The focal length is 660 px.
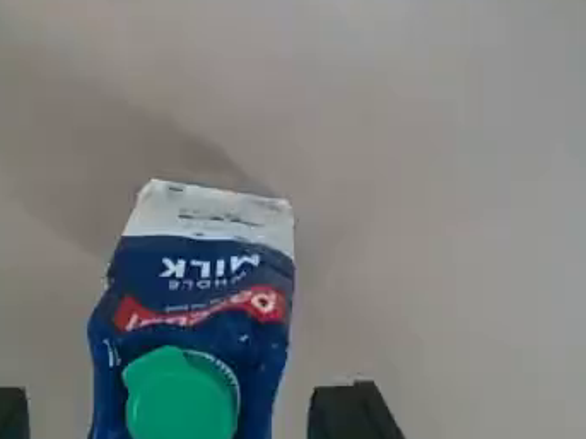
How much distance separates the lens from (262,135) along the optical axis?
1.163ft

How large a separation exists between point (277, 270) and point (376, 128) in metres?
0.146

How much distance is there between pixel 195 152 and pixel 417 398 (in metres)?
0.201

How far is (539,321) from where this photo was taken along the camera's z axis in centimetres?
40.0

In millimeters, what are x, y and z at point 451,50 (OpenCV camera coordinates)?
(80, -87, 346)

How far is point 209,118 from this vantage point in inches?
13.78

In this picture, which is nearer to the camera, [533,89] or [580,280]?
[533,89]

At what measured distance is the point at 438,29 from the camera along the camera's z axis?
34.2 centimetres

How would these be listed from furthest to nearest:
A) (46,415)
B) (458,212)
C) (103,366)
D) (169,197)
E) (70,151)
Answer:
(46,415), (458,212), (70,151), (169,197), (103,366)

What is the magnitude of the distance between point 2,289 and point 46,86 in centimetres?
12.6

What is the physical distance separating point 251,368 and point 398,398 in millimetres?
241

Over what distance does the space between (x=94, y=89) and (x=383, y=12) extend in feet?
0.509

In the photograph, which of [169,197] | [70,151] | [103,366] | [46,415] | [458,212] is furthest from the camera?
[46,415]

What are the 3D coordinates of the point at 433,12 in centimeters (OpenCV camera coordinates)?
(7.0, -10.5, 33.9)

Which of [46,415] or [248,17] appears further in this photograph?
[46,415]

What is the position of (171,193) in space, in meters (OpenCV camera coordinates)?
(-0.063, -0.013, 0.338)

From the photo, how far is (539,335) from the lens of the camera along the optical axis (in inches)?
15.87

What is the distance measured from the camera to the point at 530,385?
1.358ft

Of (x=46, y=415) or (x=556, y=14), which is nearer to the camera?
(x=556, y=14)

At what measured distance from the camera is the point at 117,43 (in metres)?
0.334

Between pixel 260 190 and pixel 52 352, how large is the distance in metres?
0.163

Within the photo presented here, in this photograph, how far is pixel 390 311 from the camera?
1.291 feet

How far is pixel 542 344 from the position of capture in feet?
1.329
